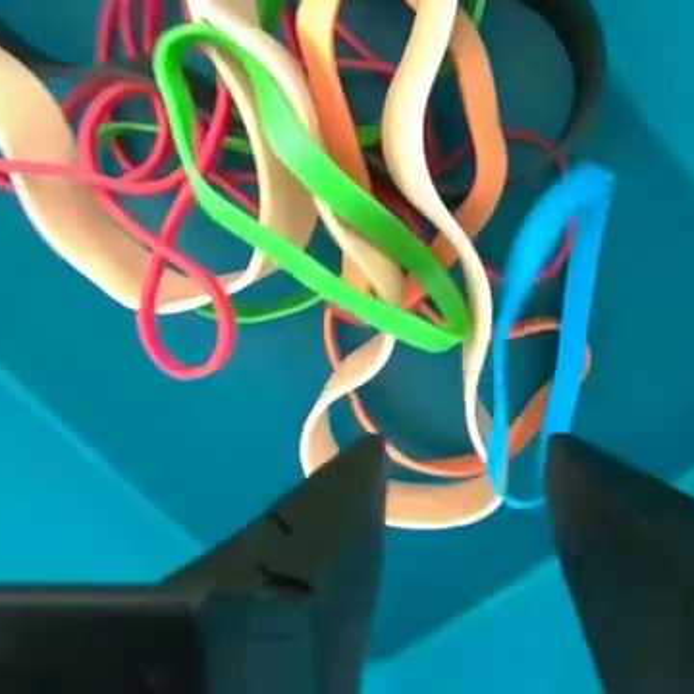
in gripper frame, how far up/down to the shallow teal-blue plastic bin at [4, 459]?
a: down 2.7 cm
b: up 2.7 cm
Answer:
a
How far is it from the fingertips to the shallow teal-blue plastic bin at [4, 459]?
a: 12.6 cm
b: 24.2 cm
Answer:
a
